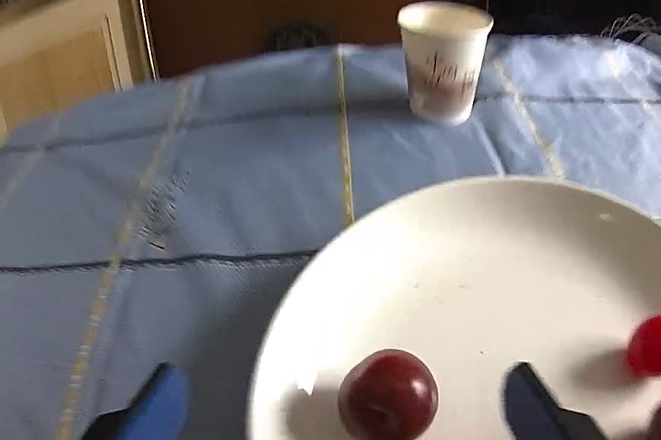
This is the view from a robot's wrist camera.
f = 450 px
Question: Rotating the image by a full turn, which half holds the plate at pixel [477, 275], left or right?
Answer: Right.

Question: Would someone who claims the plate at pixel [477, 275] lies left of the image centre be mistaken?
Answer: Yes.

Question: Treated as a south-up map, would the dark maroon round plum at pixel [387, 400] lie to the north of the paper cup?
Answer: Yes.

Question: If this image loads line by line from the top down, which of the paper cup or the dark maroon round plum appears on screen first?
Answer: The paper cup.

